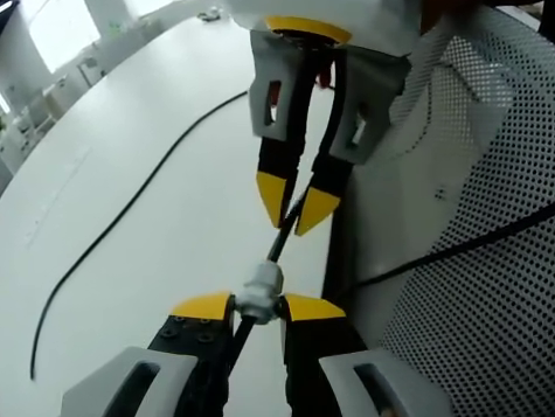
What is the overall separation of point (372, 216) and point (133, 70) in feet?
3.589

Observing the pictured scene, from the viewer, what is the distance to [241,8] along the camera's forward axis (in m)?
0.055

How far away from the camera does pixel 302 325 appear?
0.083 m

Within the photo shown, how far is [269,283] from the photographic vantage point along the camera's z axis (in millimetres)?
116

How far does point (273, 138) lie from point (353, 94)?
55 mm

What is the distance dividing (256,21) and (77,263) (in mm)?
402

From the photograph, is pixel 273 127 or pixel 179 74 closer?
pixel 273 127

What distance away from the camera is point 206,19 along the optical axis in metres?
1.106

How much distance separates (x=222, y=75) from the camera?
21.24 inches

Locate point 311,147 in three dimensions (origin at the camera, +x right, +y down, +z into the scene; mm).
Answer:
(48, -84, 335)

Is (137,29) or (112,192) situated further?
(137,29)

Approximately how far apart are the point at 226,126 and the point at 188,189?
0.140 m

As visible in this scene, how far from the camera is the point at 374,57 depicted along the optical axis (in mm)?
93

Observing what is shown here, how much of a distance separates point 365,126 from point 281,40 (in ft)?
0.210

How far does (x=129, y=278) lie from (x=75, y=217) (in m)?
0.213

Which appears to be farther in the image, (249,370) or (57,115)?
(57,115)

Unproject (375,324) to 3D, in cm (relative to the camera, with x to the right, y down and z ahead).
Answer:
(8.9, 10.5, 19.3)

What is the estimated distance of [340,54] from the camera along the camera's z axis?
105 mm

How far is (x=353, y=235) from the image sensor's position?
0.838 feet

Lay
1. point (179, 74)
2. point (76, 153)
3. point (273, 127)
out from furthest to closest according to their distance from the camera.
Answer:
point (179, 74) > point (76, 153) > point (273, 127)

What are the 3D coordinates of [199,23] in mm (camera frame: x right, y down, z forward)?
(-468, -1143, 1162)

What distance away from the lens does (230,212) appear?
0.971 feet

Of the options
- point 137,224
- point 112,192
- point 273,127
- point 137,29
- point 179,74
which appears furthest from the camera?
point 137,29
